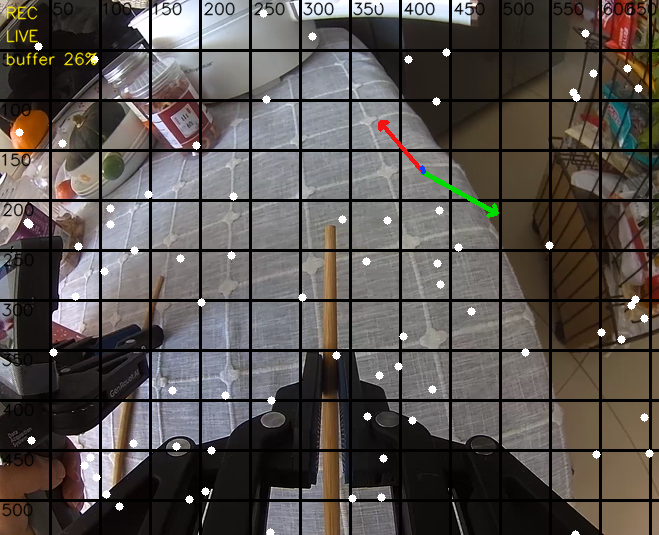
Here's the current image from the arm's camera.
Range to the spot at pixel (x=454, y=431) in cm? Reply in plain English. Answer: Estimated at 15.2 cm.
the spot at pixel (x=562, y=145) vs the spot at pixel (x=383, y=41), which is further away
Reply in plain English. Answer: The spot at pixel (x=383, y=41) is the farther one.
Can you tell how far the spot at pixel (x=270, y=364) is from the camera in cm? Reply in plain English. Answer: Depth: 20.1 cm.
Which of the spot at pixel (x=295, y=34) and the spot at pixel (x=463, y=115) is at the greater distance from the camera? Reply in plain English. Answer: The spot at pixel (x=463, y=115), by depth.
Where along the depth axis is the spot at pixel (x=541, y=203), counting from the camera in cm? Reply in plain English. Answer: The camera is 42.6 cm from the spot at pixel (x=541, y=203).
